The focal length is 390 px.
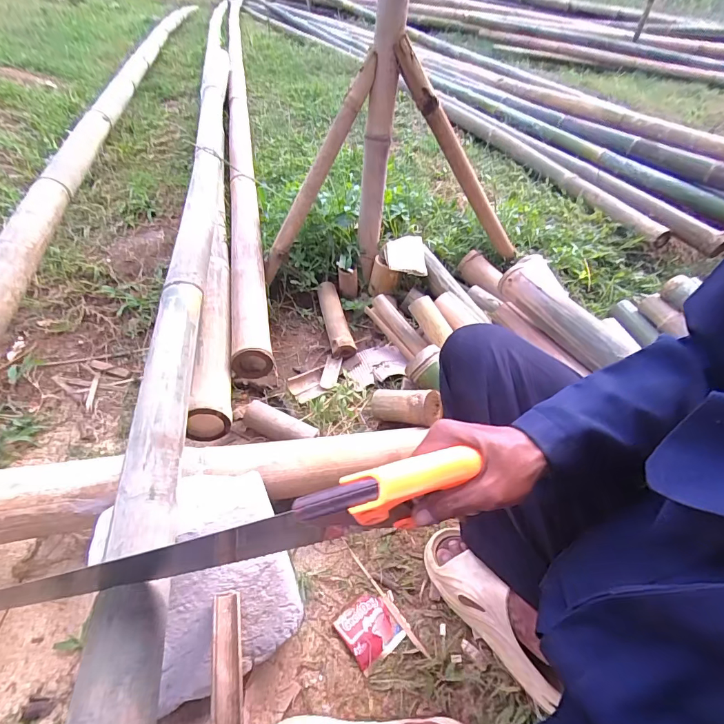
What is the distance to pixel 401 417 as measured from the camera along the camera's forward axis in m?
0.730

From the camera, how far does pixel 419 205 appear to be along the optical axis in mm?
1137

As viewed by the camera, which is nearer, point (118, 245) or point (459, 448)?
point (459, 448)

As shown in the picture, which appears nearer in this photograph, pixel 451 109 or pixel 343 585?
pixel 343 585

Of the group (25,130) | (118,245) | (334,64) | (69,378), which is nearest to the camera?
(69,378)

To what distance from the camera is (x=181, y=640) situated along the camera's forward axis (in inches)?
16.68

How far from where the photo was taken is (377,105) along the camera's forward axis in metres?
0.746

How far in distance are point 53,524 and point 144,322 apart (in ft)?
1.682

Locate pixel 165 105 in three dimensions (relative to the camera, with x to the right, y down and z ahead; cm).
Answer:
(-86.4, -113.1, 171.3)

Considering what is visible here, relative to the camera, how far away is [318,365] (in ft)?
2.873

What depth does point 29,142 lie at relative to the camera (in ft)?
4.136

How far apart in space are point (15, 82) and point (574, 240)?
220.9cm

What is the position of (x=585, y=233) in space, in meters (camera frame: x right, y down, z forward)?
(0.671, -0.387, 1.170)

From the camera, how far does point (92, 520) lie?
0.494m

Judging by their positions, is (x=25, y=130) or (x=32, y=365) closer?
(x=32, y=365)

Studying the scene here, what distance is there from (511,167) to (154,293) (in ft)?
4.098

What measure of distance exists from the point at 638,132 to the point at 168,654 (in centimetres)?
196.4

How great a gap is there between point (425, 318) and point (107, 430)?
642 mm

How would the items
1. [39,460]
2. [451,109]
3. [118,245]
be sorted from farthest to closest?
[451,109]
[118,245]
[39,460]

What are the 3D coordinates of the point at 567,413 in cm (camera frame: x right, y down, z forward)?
(16.8, 4.2, 31.8)

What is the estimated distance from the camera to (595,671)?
26.3 cm

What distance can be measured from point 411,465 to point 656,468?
0.155 m

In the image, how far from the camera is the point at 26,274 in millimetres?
640
